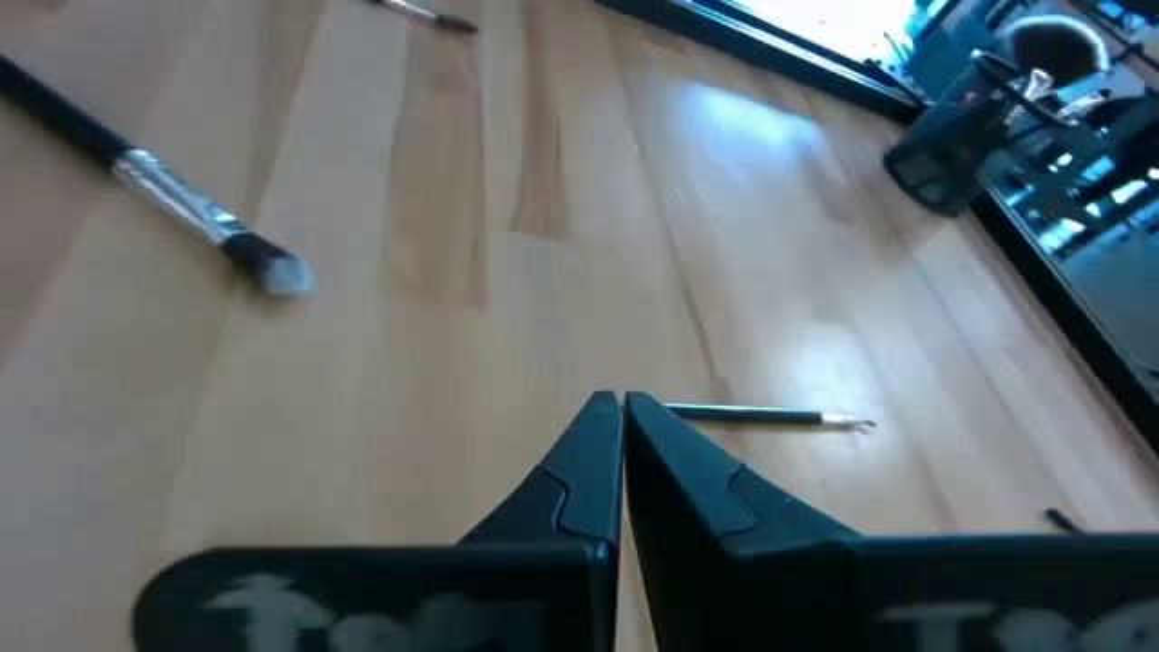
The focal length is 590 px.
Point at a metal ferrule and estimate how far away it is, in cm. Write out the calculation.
Pixel: (142, 171)
Edges: (122, 155), (232, 234)
Span in the image = √((232 − 122)² + (234 − 155)²) = 135 px
Physical span ≈ 4.6 cm
Depth = focal length × physical span / span in the image = 590 × 4.6 / 135 = 20.1 cm
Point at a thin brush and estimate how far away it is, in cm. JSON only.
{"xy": [272, 265], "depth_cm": 19.0}
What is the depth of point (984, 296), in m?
0.423
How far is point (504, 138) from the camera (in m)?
0.302
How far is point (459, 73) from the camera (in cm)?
32.2
